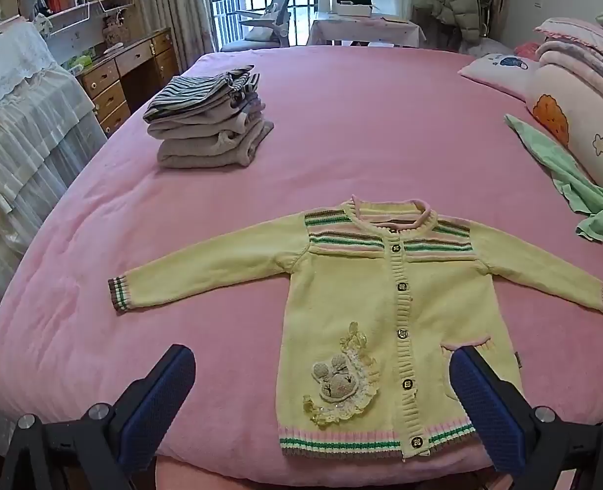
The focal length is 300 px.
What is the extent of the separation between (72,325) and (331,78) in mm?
1071

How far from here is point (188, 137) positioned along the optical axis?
1.964ft

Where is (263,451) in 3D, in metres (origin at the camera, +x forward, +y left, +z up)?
(0.274, 0.046, -0.225)

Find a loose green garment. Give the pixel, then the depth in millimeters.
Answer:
(572, 179), 525 millimeters

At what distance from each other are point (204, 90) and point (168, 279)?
0.404m

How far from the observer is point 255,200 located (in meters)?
0.553

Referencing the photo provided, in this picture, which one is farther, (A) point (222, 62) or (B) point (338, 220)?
(A) point (222, 62)

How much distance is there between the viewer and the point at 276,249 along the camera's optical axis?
44.5 centimetres

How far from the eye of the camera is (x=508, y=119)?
743 mm

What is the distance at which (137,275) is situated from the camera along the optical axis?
1.423 ft

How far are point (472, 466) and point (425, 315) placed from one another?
0.216 meters

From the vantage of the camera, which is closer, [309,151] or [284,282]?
[284,282]

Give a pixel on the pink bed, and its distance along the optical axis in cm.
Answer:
[345,125], 72.7 cm

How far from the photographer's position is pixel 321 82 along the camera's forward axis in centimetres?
95.3

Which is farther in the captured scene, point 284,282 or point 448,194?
point 448,194

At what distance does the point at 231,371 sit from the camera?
334 mm

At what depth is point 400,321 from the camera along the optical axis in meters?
0.366

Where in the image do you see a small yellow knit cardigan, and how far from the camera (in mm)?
[370,303], 383 mm

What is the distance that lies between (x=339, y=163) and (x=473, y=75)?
38.52 inches

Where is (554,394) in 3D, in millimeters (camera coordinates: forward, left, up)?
(260, -337, -195)
